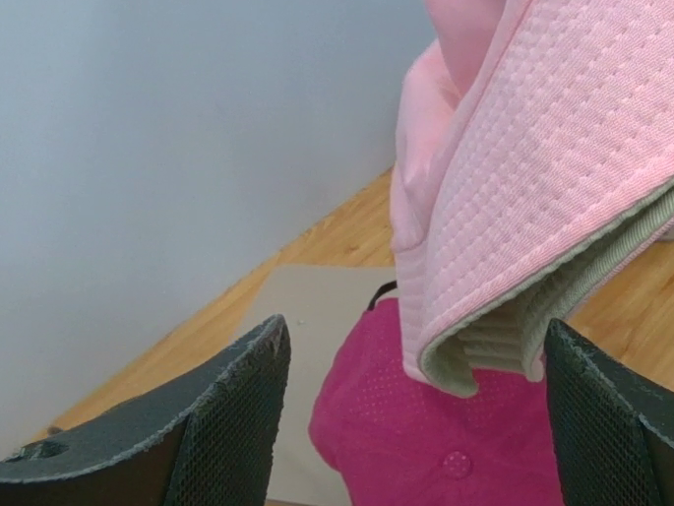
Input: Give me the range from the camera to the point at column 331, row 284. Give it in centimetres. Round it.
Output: 79 cm.
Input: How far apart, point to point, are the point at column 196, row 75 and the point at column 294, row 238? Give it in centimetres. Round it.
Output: 26 cm.
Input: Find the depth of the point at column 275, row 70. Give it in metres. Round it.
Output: 0.77 m.
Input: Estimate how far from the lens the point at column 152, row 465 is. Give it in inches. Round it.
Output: 3 in.
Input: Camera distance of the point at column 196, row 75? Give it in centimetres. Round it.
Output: 71 cm.
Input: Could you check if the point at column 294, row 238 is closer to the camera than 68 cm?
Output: No.
